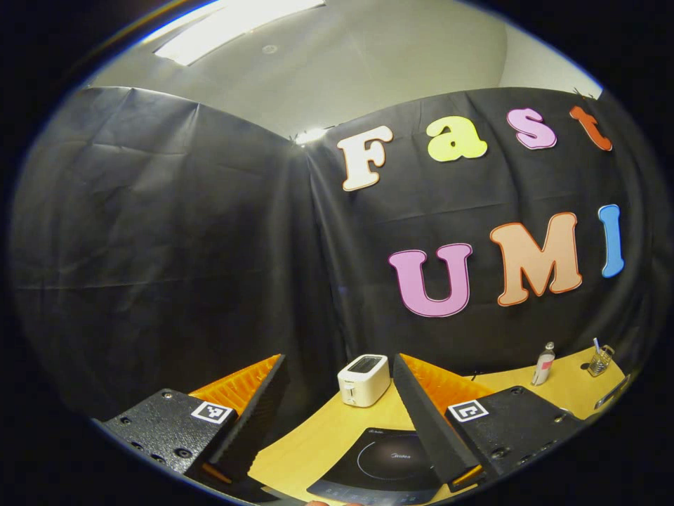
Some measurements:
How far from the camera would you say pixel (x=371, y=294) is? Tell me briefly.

About 34.9 inches.

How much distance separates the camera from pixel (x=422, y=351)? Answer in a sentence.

It's 30.6 inches away.

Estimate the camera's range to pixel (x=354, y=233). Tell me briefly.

Somewhere near 35.7 inches.

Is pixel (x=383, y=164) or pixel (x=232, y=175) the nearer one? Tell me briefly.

Pixel (x=232, y=175), it seems.

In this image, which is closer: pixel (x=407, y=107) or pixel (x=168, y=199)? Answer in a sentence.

Pixel (x=168, y=199) is nearer.

